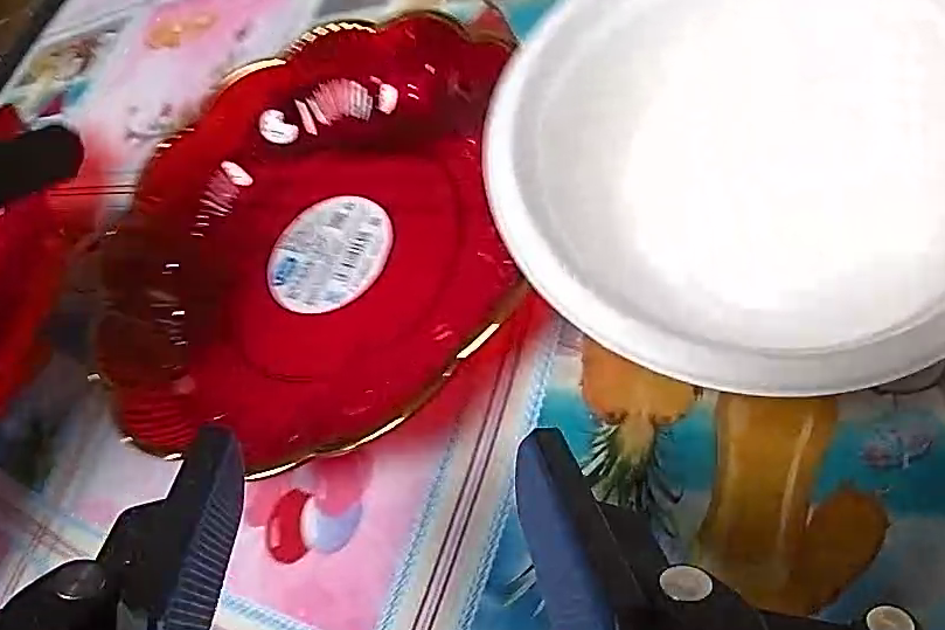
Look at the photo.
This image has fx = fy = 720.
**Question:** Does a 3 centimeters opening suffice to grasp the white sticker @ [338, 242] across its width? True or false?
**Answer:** false

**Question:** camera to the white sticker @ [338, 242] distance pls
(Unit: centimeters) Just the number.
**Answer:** 23.2

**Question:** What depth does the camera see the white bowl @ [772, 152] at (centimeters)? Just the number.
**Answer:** 15.9

